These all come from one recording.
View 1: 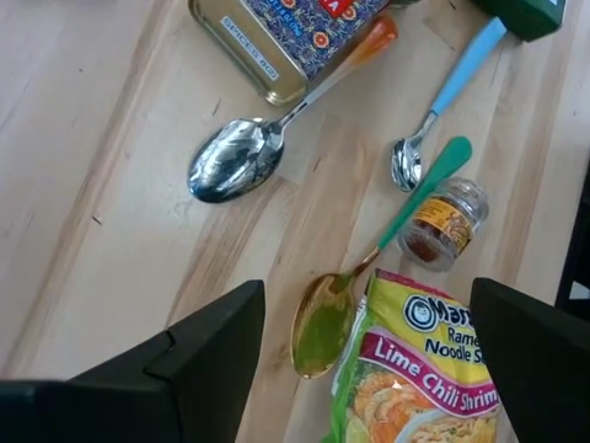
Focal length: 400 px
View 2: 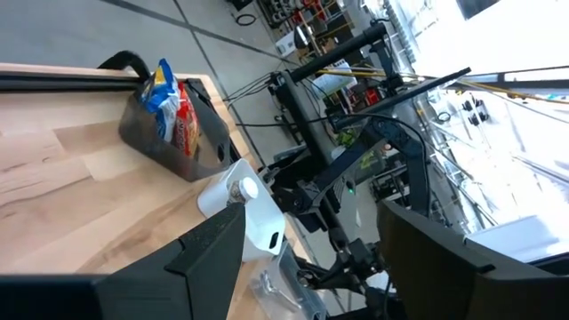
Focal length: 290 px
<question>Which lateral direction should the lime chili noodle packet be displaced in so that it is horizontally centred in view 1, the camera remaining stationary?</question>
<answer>left</answer>
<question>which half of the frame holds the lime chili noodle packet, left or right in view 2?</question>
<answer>left</answer>
